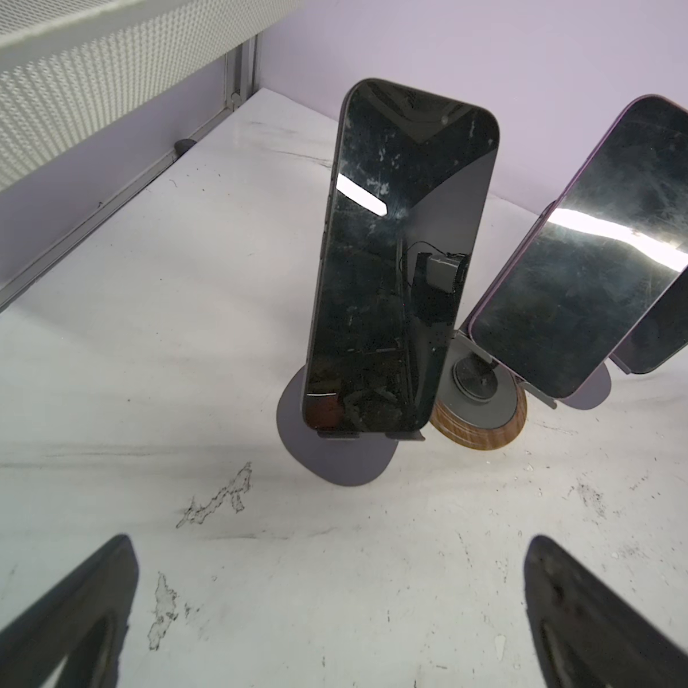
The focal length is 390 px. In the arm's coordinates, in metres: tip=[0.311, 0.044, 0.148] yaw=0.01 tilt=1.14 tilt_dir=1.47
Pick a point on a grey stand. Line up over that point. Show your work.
Grey stand: at (350, 462)
Where the gripper would land: (268, 614)
Offset right in the picture ≈ 0.043 m
Offset up in the picture ≈ 0.076 m
Picture right, in the arm's axes = (cos(yaw), sin(yaw)) = (cos(0.01), sin(0.01)) = (1.000, 0.010)
Picture up, in the arm's axes = (-sin(yaw), cos(yaw)) = (-0.010, 1.000)
Move = offset right * picture right + offset up * picture up = 0.043 * (1.000, 0.010) + 0.076 * (-0.010, 1.000) = (0.042, 0.076) m
New position = tip + move = (0.311, 0.044) + (0.042, 0.076) = (0.353, 0.120) m
Distance to move = sqrt(0.042^2 + 0.076^2) = 0.087 m
Lined up before moving (within 0.02 m)? 0.087 >= 0.02, so no
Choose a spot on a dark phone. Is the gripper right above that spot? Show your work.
Dark phone: at (667, 178)
Where the gripper would land: (268, 614)
Offset right in the picture ≈ 0.167 m
Offset up in the picture ≈ 0.161 m
Picture right, in the arm's axes = (cos(yaw), sin(yaw)) = (cos(0.01), sin(0.01)) = (1.000, 0.010)
Picture up, in the arm's axes = (-sin(yaw), cos(yaw)) = (-0.010, 1.000)
Move = offset right * picture right + offset up * picture up = 0.167 * (1.000, 0.010) + 0.161 * (-0.010, 1.000) = (0.165, 0.163) m
New position = tip + move = (0.311, 0.044) + (0.165, 0.163) = (0.476, 0.207) m
Distance to move = sqrt(0.165^2 + 0.163^2) = 0.232 m
Lined up (within 0.02 m)? 0.232 >= 0.02, so no
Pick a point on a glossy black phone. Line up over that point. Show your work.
Glossy black phone: at (414, 139)
Where the gripper would land: (268, 614)
Offset right in the picture ≈ 0.027 m
Offset up in the picture ≈ 0.140 m
Picture right, in the arm's axes = (cos(yaw), sin(yaw)) = (cos(0.01), sin(0.01)) = (1.000, 0.010)
Picture up, in the arm's axes = (-sin(yaw), cos(yaw)) = (-0.010, 1.000)
Move = offset right * picture right + offset up * picture up = 0.027 * (1.000, 0.010) + 0.140 * (-0.010, 1.000) = (0.026, 0.140) m
New position = tip + move = (0.311, 0.044) + (0.026, 0.140) = (0.337, 0.184) m
Distance to move = sqrt(0.026^2 + 0.140^2) = 0.142 m
Lined up before moving (within 0.02 m)? 0.142 >= 0.02, so no
